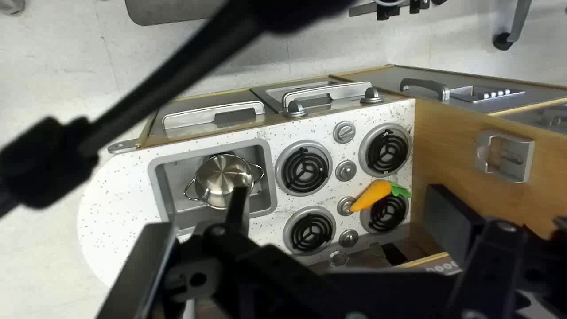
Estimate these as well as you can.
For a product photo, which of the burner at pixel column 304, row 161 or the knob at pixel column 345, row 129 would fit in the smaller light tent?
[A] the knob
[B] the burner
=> A
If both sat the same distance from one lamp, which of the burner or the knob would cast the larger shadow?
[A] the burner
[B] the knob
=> A
